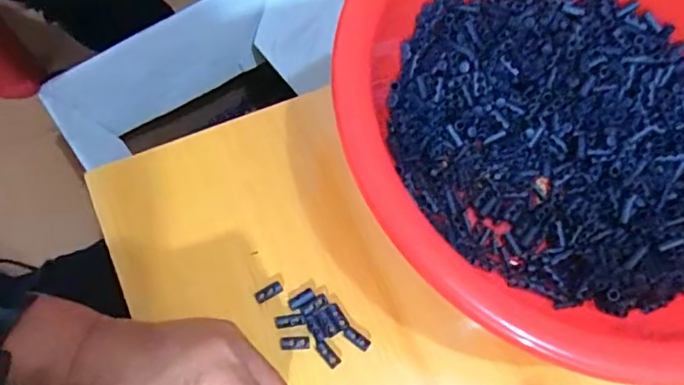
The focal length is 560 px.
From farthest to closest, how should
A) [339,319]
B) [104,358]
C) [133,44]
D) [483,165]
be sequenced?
[133,44] → [483,165] → [339,319] → [104,358]

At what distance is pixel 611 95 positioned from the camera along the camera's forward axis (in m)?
0.414

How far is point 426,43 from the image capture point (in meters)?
0.413

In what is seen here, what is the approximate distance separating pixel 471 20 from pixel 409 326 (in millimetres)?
232

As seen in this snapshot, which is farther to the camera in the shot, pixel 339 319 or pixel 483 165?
pixel 483 165

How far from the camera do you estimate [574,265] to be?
38.7cm

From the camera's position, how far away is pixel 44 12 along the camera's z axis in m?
0.659

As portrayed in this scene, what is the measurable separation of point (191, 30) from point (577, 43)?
500mm

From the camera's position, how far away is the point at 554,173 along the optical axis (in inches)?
16.36

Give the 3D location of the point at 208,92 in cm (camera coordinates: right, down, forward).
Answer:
(-19.6, -14.7, 81.9)

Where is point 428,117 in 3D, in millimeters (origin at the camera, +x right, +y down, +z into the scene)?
(64, -56, 412)

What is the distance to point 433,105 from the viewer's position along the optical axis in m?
0.411

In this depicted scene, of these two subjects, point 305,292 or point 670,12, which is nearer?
point 305,292

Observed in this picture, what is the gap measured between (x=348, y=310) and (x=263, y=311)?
57mm

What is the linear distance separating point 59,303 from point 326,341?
162 mm

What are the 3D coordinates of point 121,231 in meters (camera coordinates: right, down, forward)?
(-0.152, 0.027, 0.386)

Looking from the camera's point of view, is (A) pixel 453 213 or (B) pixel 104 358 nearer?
(B) pixel 104 358

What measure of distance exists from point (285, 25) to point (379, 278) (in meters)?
0.492

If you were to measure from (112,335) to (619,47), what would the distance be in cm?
40.4

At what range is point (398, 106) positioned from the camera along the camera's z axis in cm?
40.2

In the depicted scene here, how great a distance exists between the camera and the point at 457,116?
41.4 cm

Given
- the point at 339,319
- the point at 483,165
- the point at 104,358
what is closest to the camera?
the point at 104,358

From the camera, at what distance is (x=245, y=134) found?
1.351 ft
